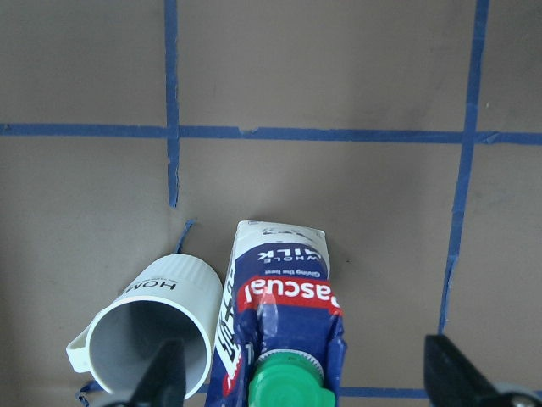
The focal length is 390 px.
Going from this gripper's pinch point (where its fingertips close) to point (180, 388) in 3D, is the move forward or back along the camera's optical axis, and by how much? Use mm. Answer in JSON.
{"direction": "back", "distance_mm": 22}

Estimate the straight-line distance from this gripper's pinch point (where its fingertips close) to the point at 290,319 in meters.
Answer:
0.014

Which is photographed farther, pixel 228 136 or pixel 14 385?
pixel 14 385

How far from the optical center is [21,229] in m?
0.346

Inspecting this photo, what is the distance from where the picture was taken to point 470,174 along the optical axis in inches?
13.06

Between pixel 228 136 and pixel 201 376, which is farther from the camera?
pixel 228 136

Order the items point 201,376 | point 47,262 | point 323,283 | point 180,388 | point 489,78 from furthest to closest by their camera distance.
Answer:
point 47,262
point 489,78
point 201,376
point 323,283
point 180,388

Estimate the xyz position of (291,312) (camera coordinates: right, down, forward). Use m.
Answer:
(0.008, 0.048, 0.172)

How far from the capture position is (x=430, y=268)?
0.349m

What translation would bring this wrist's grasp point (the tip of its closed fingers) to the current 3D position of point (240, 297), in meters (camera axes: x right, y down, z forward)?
(-0.026, -0.015, 0.021)

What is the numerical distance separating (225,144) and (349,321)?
19.4cm

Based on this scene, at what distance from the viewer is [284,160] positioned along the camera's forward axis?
33.1 cm

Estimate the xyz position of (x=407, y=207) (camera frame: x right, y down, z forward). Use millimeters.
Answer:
(116, 3, 338)

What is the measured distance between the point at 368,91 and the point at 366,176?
0.070 meters

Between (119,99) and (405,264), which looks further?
(405,264)

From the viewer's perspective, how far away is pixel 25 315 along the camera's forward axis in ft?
1.190

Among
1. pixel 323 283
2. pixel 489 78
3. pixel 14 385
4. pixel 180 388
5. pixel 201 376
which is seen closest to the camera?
pixel 180 388

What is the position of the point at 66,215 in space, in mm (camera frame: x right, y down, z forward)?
(-180, 11, 343)

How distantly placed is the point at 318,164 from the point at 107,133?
0.179 metres

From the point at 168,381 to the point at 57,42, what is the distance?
0.985 feet

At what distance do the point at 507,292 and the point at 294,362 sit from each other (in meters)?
0.281

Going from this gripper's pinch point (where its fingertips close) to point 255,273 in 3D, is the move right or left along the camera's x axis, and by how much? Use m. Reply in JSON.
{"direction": "left", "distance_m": 0.020}

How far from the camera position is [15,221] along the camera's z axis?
0.345 meters

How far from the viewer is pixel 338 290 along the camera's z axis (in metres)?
0.354

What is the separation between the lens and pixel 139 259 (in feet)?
1.149

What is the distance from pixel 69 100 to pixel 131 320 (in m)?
0.187

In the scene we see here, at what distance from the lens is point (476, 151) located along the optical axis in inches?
12.91
